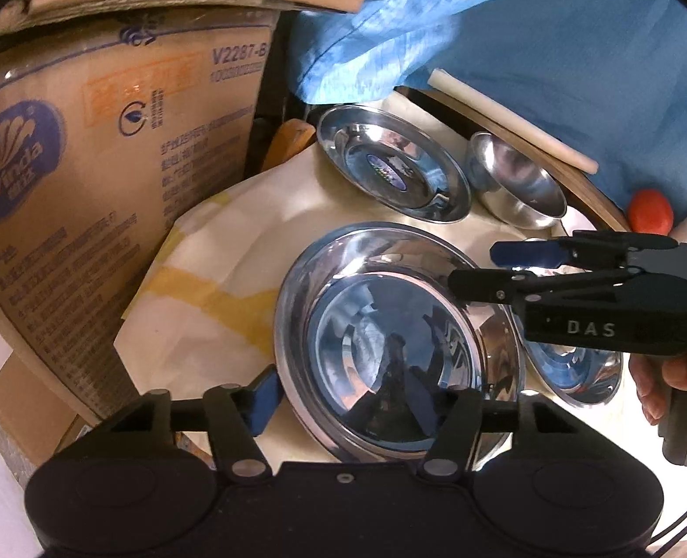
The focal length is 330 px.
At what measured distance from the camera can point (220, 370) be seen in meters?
0.155

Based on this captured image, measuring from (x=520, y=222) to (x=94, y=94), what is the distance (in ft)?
1.154

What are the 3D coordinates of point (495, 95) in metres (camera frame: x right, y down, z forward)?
(0.190, -0.233, 0.335)

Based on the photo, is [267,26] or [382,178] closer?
[267,26]

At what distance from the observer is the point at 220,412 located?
0.080m

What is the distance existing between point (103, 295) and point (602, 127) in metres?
0.534

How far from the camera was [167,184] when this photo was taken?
0.162m

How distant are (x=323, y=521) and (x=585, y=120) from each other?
0.479 meters

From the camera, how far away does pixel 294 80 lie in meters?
0.233

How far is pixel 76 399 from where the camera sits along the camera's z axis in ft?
0.493

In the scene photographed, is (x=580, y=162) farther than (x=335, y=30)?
Yes

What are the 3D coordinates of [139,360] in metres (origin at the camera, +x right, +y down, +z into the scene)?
(-0.108, 0.042, 0.145)

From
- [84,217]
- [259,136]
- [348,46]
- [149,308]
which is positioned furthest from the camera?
[259,136]

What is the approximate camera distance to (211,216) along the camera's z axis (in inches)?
7.34

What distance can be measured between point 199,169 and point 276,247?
0.236ft

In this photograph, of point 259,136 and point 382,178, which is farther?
point 382,178

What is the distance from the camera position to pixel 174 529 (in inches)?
1.43

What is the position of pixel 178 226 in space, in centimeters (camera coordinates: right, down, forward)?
(-9.9, -3.2, 17.9)

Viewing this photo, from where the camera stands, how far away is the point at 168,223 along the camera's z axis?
0.593ft

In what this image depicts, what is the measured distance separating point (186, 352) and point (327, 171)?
0.571ft

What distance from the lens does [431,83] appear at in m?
0.324

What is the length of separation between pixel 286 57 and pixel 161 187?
15.7 cm

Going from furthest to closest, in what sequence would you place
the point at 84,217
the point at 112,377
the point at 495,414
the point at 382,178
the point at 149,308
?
the point at 382,178, the point at 112,377, the point at 149,308, the point at 84,217, the point at 495,414
